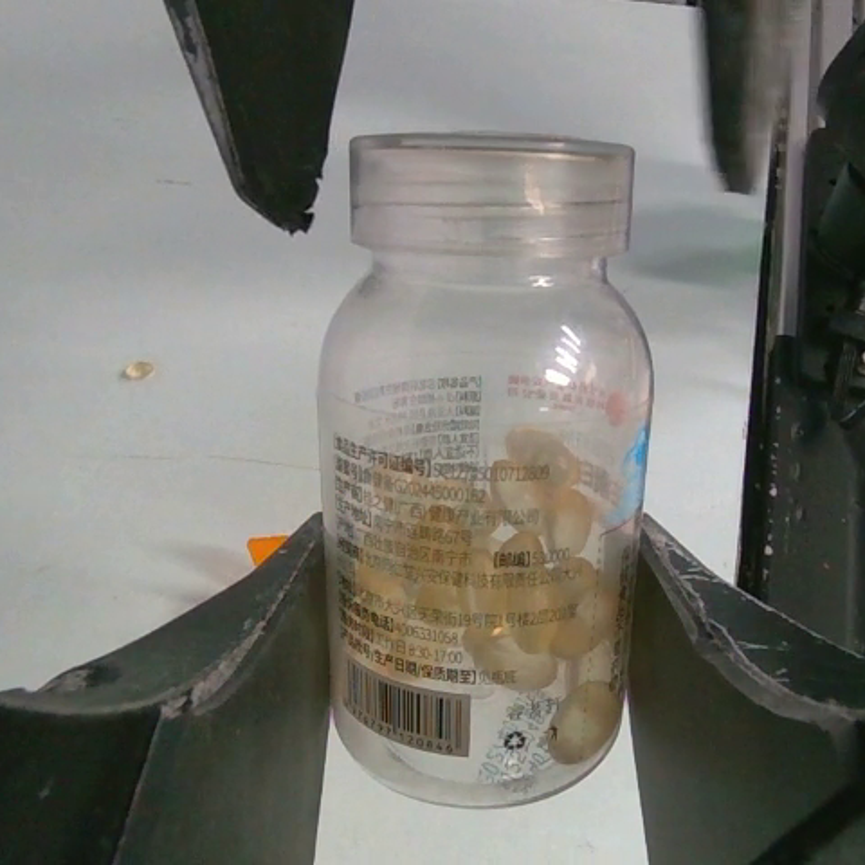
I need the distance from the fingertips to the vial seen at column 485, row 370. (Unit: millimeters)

Measured at the fingertips, my distance to the vial is 58 millimetres.

